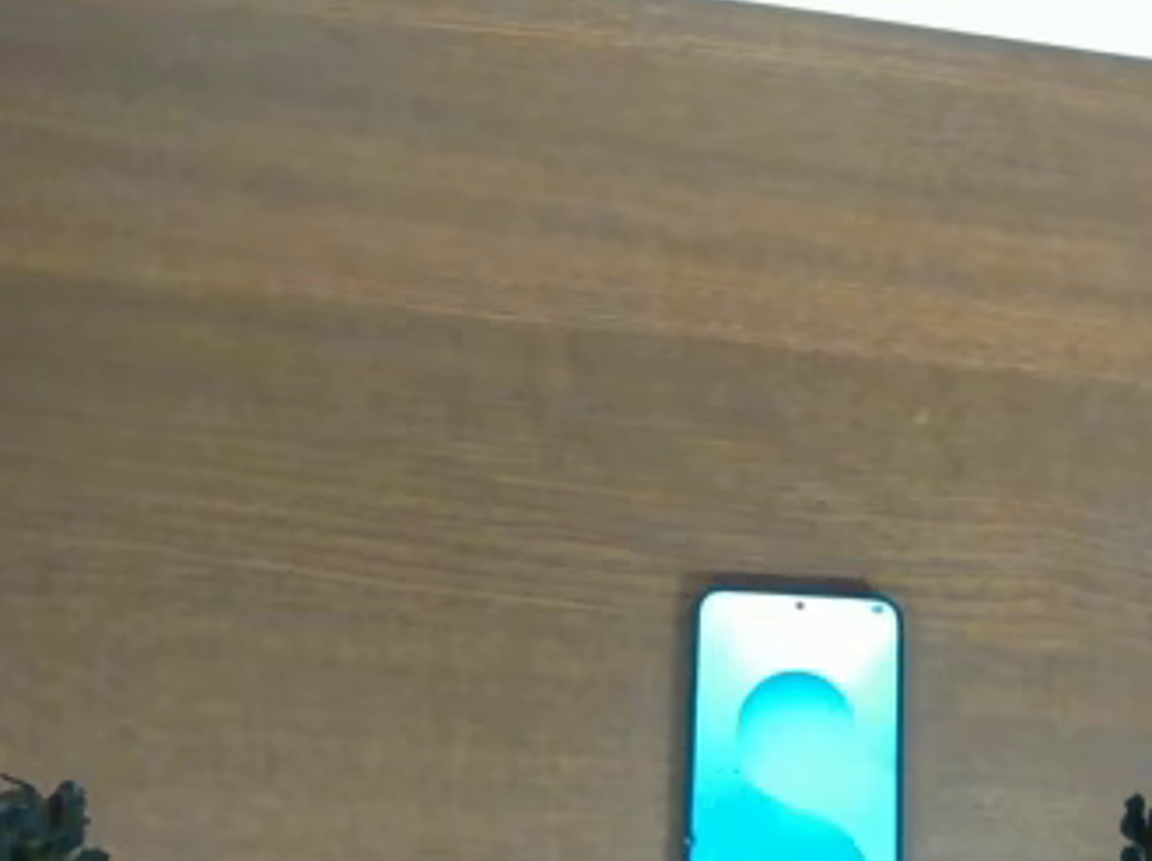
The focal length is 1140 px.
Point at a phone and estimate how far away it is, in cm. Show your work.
Position in the image: (796, 652)
Endpoints: (686, 826), (900, 833)
Span in pixels = sqrt((900 - 686)^2 + (833 - 826)^2) = 214 px
True span ≈ 7.5 cm
Distance from the camera = focal length * true span / span in pixels = 1140 * 7.5 / 214 = 40.0 cm
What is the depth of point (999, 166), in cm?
46.8
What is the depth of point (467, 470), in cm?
41.5
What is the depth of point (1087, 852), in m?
0.411
